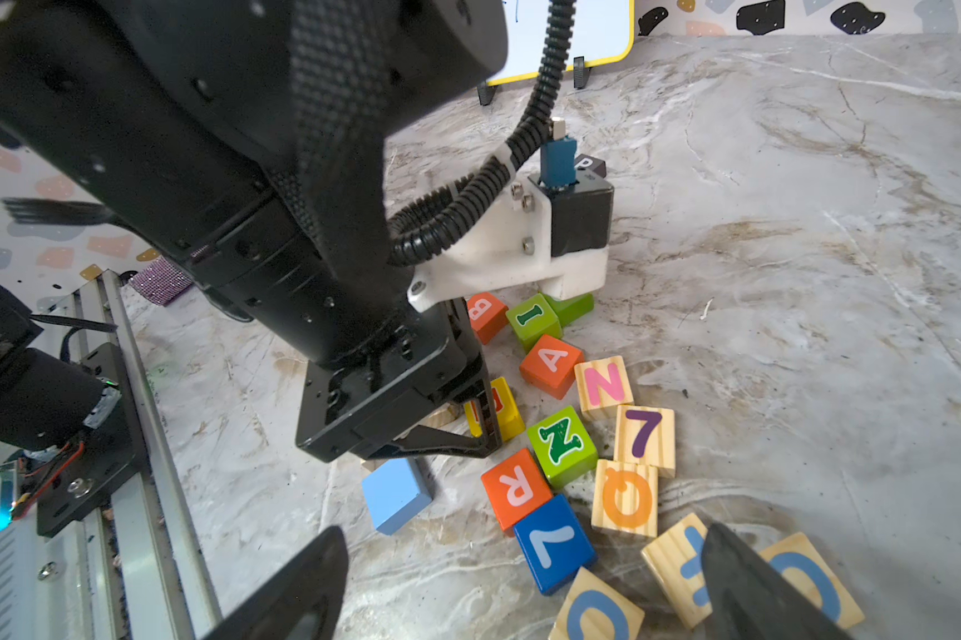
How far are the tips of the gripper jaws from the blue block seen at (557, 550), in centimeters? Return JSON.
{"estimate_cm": 8.8}
